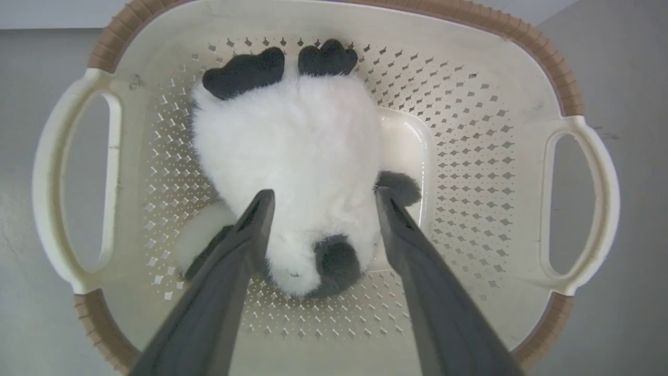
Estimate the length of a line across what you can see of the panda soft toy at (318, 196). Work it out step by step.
True size ≈ 18.5 cm
Opposite edges: (252, 55), (357, 279)
Apparent size = sqrt((357 - 252)^2 + (279 - 55)^2) = 247 px
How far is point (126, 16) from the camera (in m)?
0.131
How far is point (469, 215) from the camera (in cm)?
24.9
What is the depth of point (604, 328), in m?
0.323
